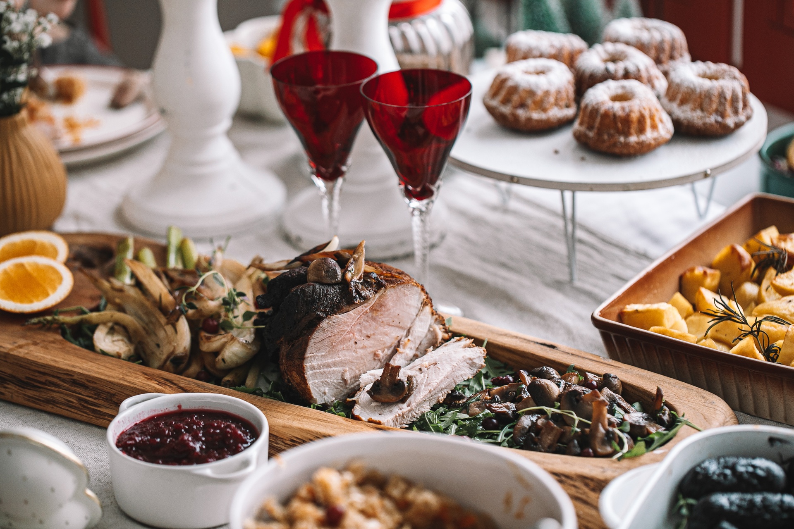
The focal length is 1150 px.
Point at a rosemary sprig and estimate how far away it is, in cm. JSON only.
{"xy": [745, 324], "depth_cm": 92.3}
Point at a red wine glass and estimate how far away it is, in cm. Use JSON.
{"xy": [418, 137], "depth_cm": 93.0}
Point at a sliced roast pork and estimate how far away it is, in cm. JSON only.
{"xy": [344, 327], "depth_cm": 90.7}
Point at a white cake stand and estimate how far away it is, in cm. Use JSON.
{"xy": [590, 165], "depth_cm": 108.8}
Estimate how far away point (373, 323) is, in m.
0.92
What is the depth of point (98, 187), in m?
1.39
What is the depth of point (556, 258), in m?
1.21
